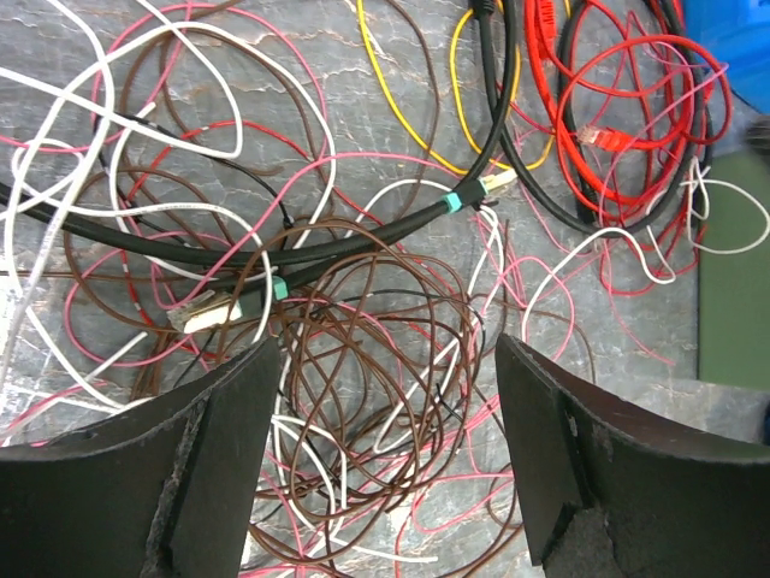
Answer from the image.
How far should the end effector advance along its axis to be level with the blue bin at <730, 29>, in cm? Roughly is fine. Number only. 29
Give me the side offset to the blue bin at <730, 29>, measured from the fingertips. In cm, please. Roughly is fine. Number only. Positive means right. 25
